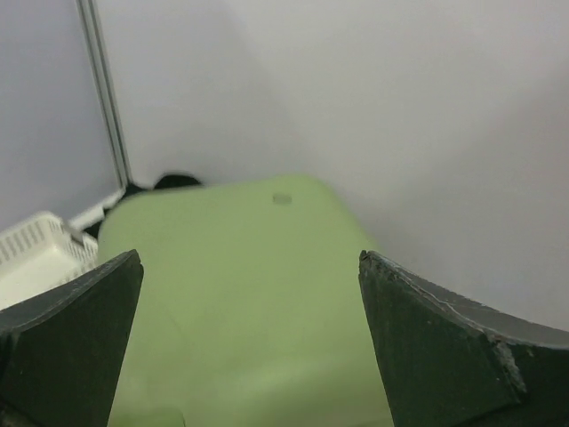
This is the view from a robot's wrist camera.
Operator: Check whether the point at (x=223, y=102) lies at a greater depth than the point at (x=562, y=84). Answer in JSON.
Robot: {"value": true}
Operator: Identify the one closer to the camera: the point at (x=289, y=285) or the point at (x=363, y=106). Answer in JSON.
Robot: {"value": "point at (x=289, y=285)"}
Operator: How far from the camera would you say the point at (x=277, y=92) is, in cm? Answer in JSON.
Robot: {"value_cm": 70.5}
